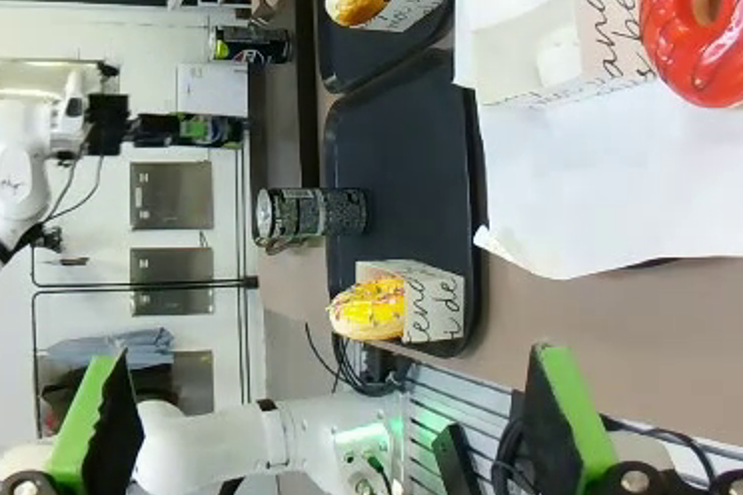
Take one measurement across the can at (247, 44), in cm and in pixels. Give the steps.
Physical size ~ 11.5 cm
Edges: (210, 44), (290, 44)
Apparent size = 290 - 210 = 80 px
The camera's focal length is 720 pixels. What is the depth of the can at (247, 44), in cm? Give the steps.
Depth = focal length * physical size / apparent size = 720 * 11.5 / 80 = 103.5 cm
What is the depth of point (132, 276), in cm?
349.9
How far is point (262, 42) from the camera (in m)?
1.024
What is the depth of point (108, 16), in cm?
363.7
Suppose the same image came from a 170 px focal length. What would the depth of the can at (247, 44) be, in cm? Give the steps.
Depth = focal length * physical size / apparent size = 170 * 11.5 / 80 = 24.4 cm
